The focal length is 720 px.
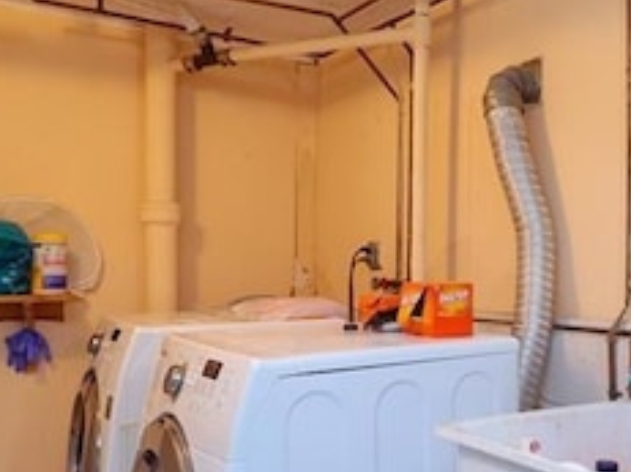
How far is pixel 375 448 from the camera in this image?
5.11ft

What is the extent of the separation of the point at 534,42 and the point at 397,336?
1074 mm

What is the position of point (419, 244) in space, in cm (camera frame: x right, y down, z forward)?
(39, 3, 255)

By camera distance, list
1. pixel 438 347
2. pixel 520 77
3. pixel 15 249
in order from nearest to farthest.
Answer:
pixel 438 347, pixel 520 77, pixel 15 249

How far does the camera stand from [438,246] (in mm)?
2669

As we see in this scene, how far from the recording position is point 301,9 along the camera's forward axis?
9.83 feet

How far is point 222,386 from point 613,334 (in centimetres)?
103

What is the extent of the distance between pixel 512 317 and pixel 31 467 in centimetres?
207

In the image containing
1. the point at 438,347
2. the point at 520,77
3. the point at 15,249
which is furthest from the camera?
the point at 15,249

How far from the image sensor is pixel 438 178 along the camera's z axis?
8.76 ft

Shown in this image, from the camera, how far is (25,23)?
3.27 m

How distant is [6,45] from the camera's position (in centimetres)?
324

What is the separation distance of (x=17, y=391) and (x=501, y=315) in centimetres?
199

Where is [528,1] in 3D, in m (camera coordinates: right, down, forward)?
(0.70, -0.75, 2.25)

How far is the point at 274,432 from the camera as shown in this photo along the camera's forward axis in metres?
1.46

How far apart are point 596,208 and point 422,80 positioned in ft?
2.84

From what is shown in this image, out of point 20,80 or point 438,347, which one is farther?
point 20,80

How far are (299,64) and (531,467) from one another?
111 inches

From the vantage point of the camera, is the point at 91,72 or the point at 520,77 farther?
the point at 91,72

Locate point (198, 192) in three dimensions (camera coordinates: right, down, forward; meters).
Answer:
(-0.47, -0.18, 3.48)

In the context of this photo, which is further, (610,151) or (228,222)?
(228,222)

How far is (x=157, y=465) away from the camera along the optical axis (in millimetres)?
1818

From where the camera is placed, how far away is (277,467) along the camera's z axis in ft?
4.78
